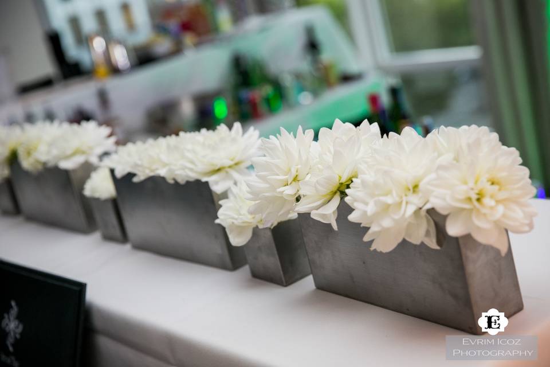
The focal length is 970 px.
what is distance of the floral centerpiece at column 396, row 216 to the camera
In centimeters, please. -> about 95.5 centimeters
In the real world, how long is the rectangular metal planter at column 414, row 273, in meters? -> about 0.234 meters
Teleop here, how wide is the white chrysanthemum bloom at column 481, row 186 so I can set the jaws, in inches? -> about 5.1 inches
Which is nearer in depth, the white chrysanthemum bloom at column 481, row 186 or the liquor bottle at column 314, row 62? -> the white chrysanthemum bloom
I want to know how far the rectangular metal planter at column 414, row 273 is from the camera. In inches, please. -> about 40.6 inches
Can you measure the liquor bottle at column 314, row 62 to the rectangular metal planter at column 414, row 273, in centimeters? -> about 276.0 centimeters
